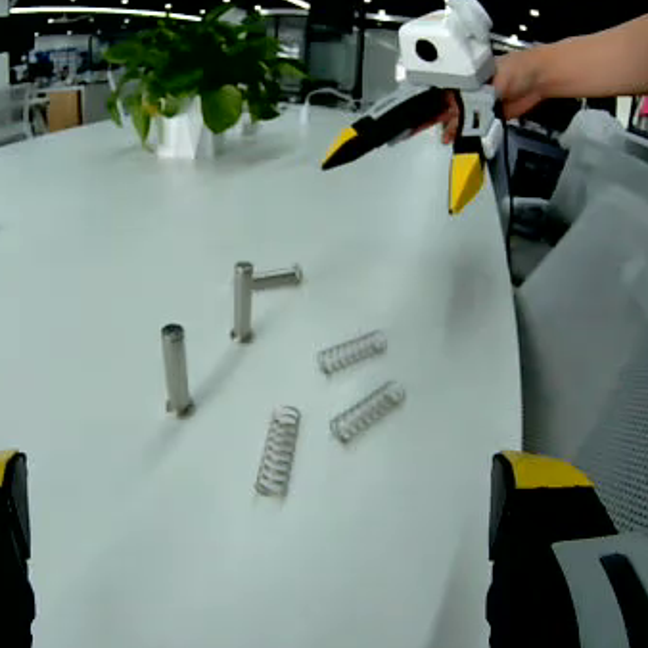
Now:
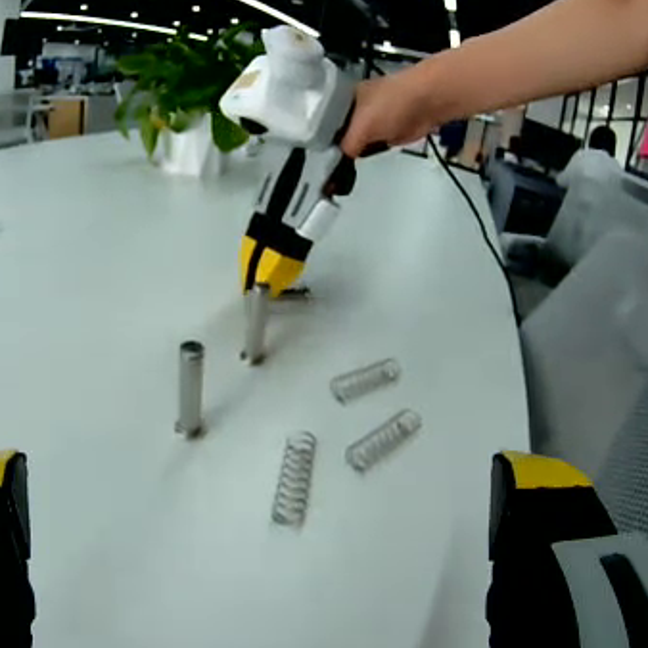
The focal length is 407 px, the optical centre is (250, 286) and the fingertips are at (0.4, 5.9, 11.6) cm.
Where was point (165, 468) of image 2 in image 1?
[155, 450]
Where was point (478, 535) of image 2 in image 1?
[478, 530]
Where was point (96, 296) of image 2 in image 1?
[93, 287]
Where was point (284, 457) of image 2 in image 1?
[269, 431]
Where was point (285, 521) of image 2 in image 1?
[268, 493]
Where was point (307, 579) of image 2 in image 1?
[290, 551]
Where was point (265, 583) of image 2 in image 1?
[250, 555]
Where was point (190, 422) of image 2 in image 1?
[180, 401]
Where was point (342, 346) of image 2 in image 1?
[329, 319]
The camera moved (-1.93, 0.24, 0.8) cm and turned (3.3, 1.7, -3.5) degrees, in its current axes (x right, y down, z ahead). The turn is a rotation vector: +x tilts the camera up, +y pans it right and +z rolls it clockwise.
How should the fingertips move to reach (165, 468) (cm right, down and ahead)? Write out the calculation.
Match in image 1: (155, 450)
Lens distortion: noticeable, but triangulation still works here
Corrected for the turn = (155, 450) rotated by (-3.3, -1.7, 3.5) degrees = (129, 473)
Shift in x = 129 - 165 = -36 px
Pixels from centre = 129 - 250 = -121 px
Depth = (focal length × move right - pixels from centre × move ahead) / shift = (407 × (-1.93) - (-121) × 0.8) / (-36) = (-785.51 - (-96.8)) / (-36) = -688.71 / (-36) = 19.1 cm
Right of the camera ≈ -4.4 cm
Down from the camera ≈ 9.3 cm
From the fingertips = (right, down, depth) - fingertips = (-4.4, 9.3, 19.1) - (0.4, 5.9, 11.6) = (-4.8, 3.4, 7.5) cm
Would the fingertips close on that exact spot? no
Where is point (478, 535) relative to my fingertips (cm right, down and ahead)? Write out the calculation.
Match in image 1: (478, 530)
Lens distortion: too large to triangulate
Estimated depth ≈ 15.9 cm
Right of the camera ≈ 11.9 cm
Down from the camera ≈ 13.1 cm
From the fingertips = (right, down, depth) - fingertips = (11.9, 13.1, 15.9) - (0.4, 5.9, 11.6) = (11.5, 7.2, 4.3) cm
Would the fingertips close on that exact spot? no
